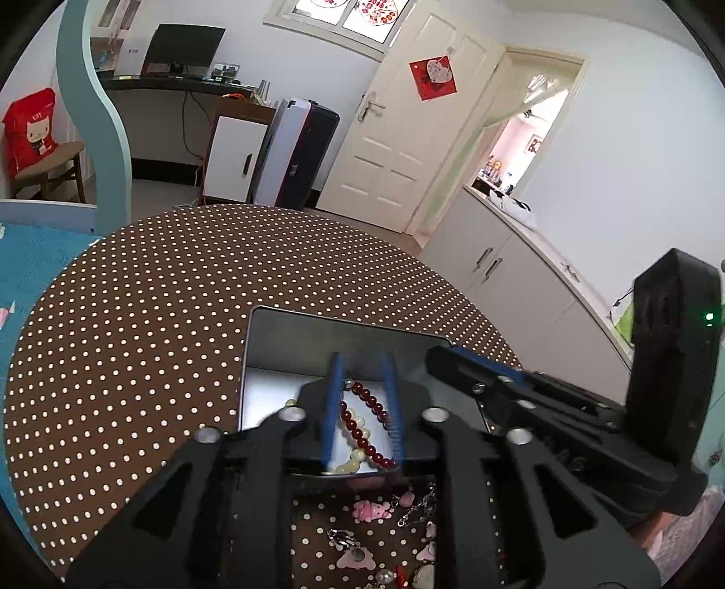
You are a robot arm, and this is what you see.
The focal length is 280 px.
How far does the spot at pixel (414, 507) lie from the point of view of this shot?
14.9 cm
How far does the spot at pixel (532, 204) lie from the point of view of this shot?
132.0 cm
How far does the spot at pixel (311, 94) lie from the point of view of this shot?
154.7 cm
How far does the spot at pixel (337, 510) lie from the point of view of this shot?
13.3 cm
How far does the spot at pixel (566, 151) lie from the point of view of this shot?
109.6 cm
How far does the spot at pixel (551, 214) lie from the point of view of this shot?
121.3 cm
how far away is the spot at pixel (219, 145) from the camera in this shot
113.1 cm
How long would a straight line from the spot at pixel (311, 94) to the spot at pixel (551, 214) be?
169.7 cm
